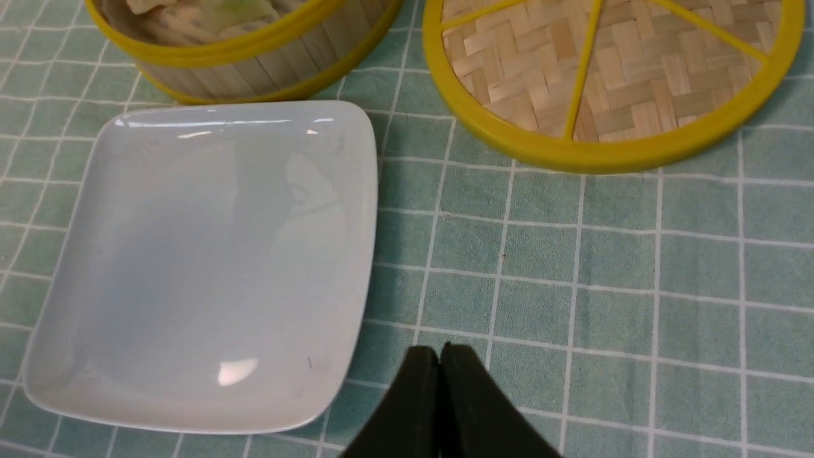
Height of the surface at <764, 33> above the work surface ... 1.9 centimetres
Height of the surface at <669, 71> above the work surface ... 2.4 centimetres
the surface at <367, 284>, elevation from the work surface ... 1.6 centimetres
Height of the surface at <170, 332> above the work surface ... 0.0 centimetres
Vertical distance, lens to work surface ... 35.7 centimetres
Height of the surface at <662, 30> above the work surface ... 2.9 centimetres
